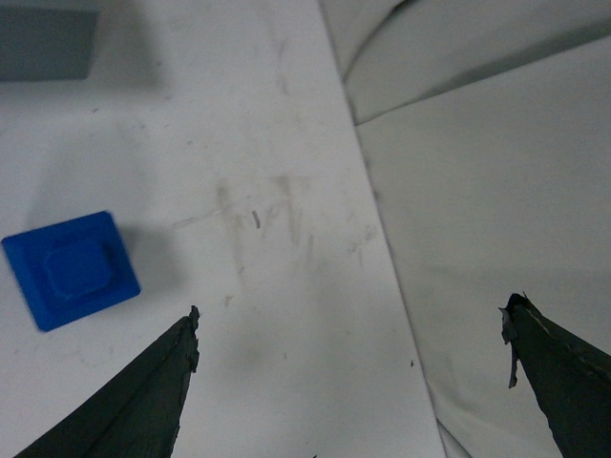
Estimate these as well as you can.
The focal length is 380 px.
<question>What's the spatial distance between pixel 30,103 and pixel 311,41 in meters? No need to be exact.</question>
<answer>0.24 metres</answer>
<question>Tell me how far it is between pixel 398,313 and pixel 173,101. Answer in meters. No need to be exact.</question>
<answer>0.29 metres</answer>
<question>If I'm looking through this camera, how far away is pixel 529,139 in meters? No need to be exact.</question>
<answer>0.22 metres</answer>
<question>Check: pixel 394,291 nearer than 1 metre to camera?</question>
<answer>yep</answer>
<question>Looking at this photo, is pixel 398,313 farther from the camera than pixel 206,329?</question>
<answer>yep</answer>
